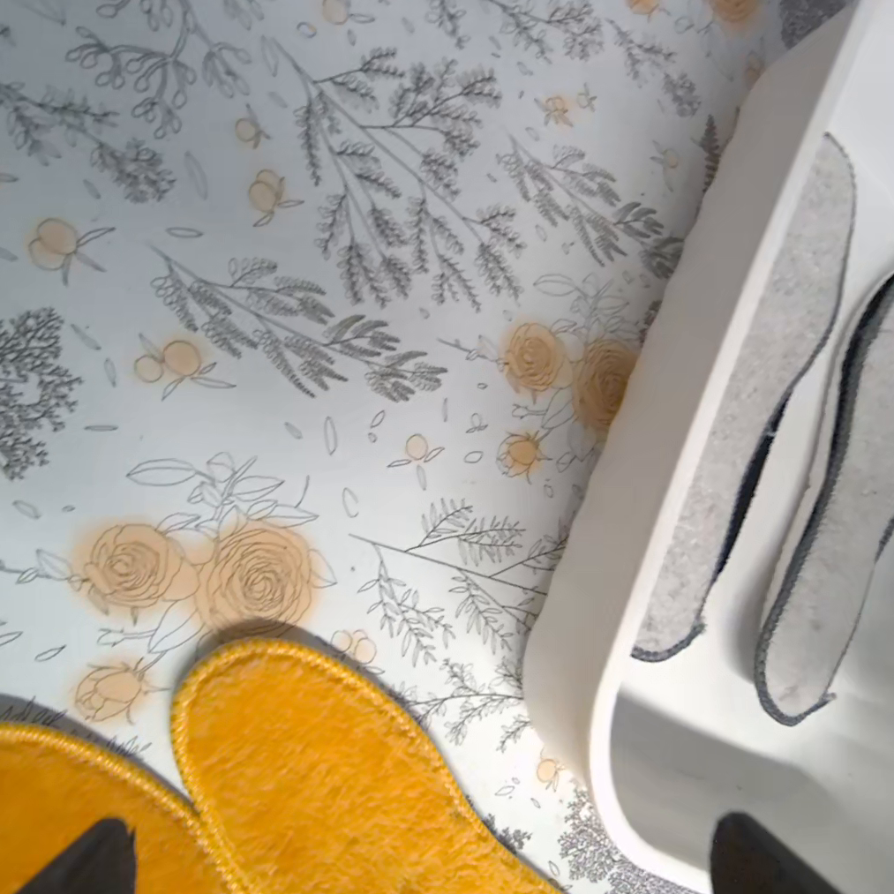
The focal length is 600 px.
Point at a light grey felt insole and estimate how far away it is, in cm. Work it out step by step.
Location: (803, 289)
Edge pixels: (661, 660), (852, 168)
Size in pixels = sqrt((852 - 661)**2 + (660 - 168)**2) = 528 px
Actual size ~ 25.0 cm
Depth = focal length * actual size / size in pixels = 600 * 25.0 / 528 = 28.4 cm
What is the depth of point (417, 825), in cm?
23.8
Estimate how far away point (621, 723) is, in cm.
28.0
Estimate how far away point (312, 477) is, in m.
0.220
